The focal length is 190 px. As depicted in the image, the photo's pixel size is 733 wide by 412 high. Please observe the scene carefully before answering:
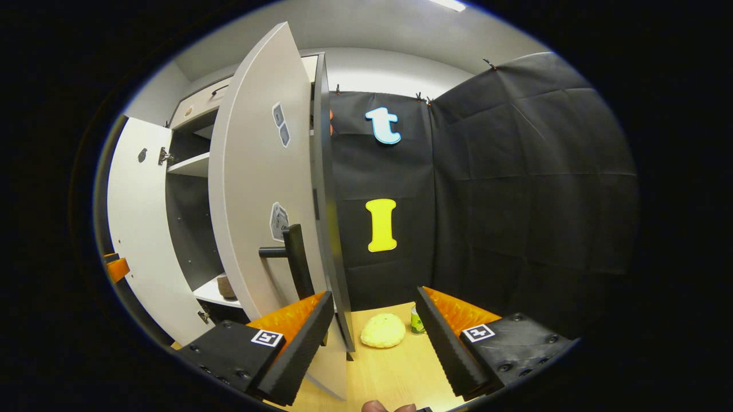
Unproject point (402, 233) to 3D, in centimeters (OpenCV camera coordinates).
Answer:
(20.3, 14.7, 102.4)

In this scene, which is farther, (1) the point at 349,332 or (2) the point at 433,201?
(2) the point at 433,201

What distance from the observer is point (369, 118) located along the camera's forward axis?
0.96 metres

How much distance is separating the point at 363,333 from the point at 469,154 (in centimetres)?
102.8

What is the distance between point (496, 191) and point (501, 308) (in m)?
0.62

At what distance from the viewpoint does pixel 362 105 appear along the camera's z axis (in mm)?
971

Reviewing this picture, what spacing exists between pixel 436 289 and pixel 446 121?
1.23 m

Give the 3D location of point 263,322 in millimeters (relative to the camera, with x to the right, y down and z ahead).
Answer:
(-65, 80, 80)

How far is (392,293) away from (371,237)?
440 millimetres

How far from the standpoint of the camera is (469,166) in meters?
0.80

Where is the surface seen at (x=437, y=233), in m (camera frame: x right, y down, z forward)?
(0.426, 0.161, 1.051)

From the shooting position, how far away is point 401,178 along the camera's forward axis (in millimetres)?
1016

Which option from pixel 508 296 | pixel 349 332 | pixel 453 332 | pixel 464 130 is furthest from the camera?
pixel 464 130

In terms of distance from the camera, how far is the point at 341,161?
935 mm

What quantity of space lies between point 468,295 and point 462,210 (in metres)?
0.55

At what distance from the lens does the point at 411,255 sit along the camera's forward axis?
1043 mm

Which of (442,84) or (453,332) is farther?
(442,84)

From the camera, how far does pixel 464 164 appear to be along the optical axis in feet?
2.71

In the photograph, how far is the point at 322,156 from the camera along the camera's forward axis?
12.81 inches

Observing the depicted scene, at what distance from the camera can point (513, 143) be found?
1.710 ft

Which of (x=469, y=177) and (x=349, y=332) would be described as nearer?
(x=349, y=332)

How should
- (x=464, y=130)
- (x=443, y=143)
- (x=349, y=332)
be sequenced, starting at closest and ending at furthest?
(x=349, y=332)
(x=464, y=130)
(x=443, y=143)

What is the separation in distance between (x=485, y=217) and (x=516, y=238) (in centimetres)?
20.3
